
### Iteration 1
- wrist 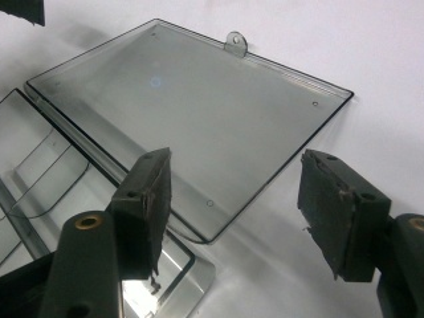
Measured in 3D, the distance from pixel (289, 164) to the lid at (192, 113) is 76 mm.

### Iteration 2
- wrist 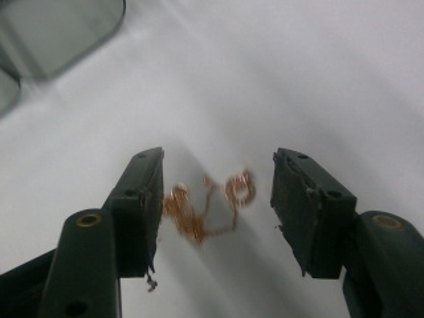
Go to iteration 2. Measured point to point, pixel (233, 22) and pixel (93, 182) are 101 mm apart.

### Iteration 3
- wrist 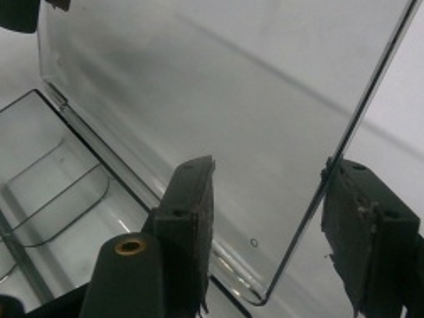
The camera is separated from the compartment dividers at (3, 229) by 196 mm.

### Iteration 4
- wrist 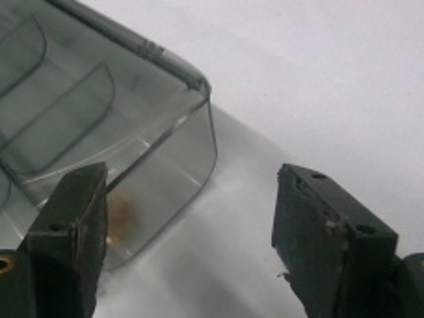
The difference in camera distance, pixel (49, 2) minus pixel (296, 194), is 67 mm.
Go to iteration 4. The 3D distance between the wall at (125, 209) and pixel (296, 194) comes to 81 mm.
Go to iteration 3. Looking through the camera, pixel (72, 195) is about 224 mm away.
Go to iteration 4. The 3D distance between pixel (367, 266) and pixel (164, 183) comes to 97 mm.
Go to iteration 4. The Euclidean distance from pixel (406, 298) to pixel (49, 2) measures 162 mm.
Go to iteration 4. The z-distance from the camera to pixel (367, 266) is 75 mm.
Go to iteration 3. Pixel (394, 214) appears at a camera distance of 74 mm.
